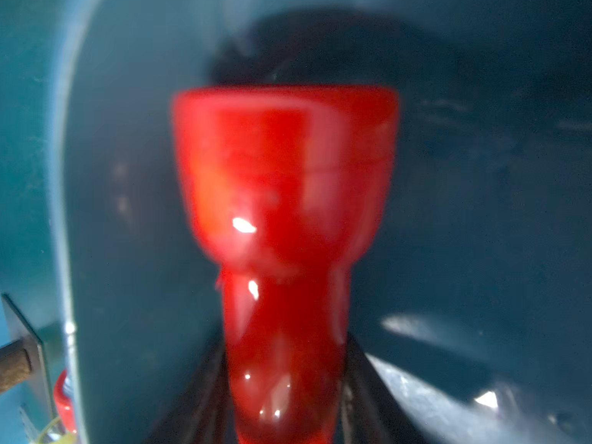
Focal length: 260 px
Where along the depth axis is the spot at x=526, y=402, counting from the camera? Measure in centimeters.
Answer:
approx. 8.4 cm
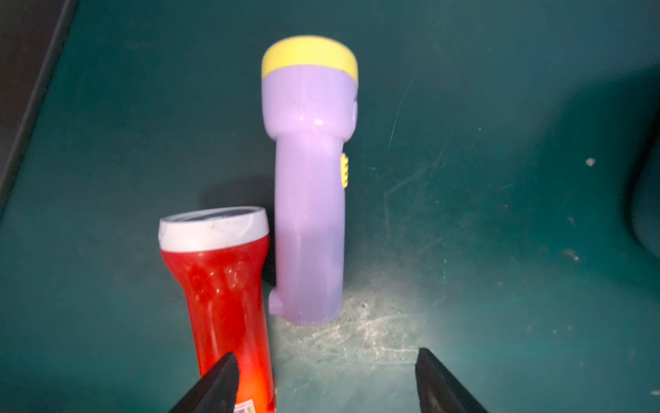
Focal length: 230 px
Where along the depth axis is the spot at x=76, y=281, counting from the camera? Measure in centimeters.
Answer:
approx. 13.2 cm
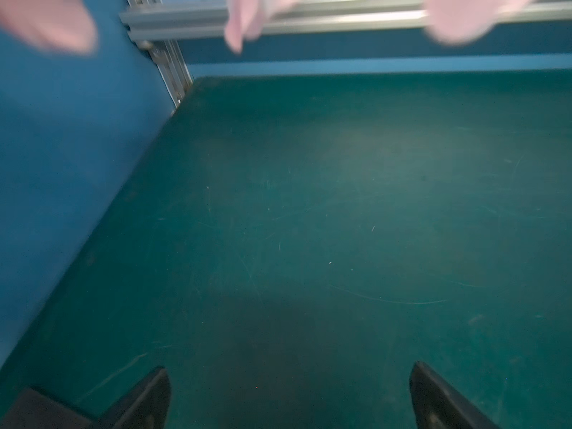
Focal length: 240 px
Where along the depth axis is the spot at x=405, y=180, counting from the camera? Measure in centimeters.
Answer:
approx. 23.4 cm
